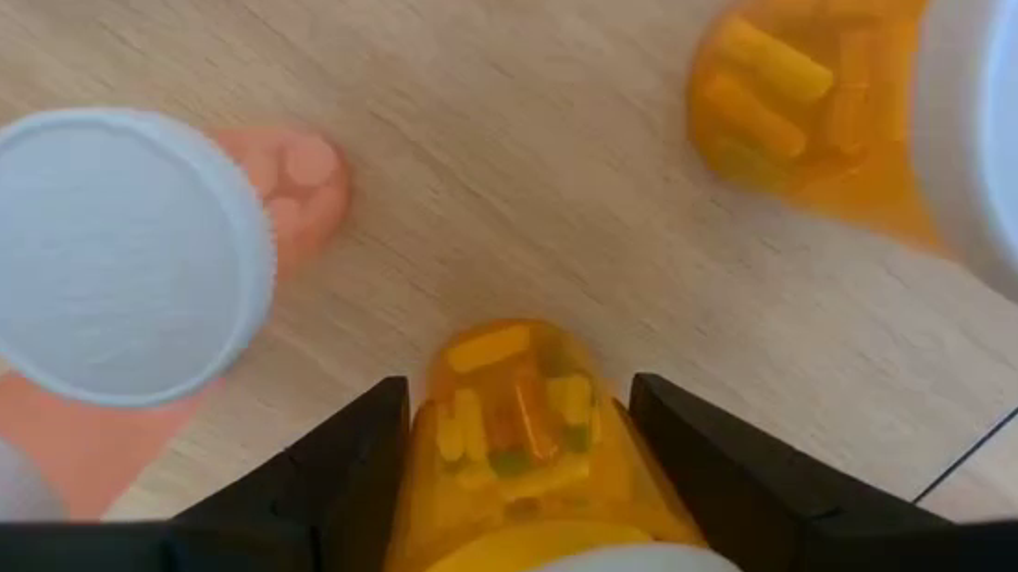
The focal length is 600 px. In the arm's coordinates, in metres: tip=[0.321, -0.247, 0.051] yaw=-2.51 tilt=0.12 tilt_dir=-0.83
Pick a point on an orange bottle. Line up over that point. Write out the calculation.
Orange bottle: at (513, 424)
Where the gripper would land: (519, 401)
Error right in the image ~ -0.002 m
Error up in the image ~ 0.007 m, ignoring height (the point only appears below the landing spot because of the viewpoint)
Image right, in the arm's axes = (cos(yaw), sin(yaw)) = (cos(-2.51), sin(-2.51)) = (-0.807, -0.590)
Image up, in the arm's axes = (-sin(yaw), cos(yaw)) = (0.590, -0.807)
Move = error right * image right + error up * image up = -0.002 * (-0.807, -0.590) + 0.007 * (0.590, -0.807) = (0.006, -0.004) m
New position = tip + move = (0.321, -0.247) + (0.006, -0.004) = (0.327, -0.251) m
Length of the move = sqrt(0.006**2 + (-0.004)**2) = 0.007 m
Lined up before moving (within 0.02 m)? 0.007 < 0.02, so yes
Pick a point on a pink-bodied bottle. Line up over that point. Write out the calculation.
Pink-bodied bottle: at (123, 267)
Where the gripper would land: (519, 401)
Error right in the image ~ -0.042 m
Error up in the image ~ 0.033 m
Image right, in the arm's axes = (cos(yaw), sin(yaw)) = (cos(-2.51), sin(-2.51)) = (-0.807, -0.590)
Image up, in the arm's axes = (-sin(yaw), cos(yaw)) = (0.590, -0.807)
Move = error right * image right + error up * image up = -0.042 * (-0.807, -0.590) + 0.033 * (0.590, -0.807) = (0.053, -0.002) m
New position = tip + move = (0.321, -0.247) + (0.053, -0.002) = (0.374, -0.249) m
Length of the move = sqrt(0.053**2 + (-0.002)**2) = 0.053 m
Lined up before moving (within 0.02 m)? 0.053 >= 0.02, so no
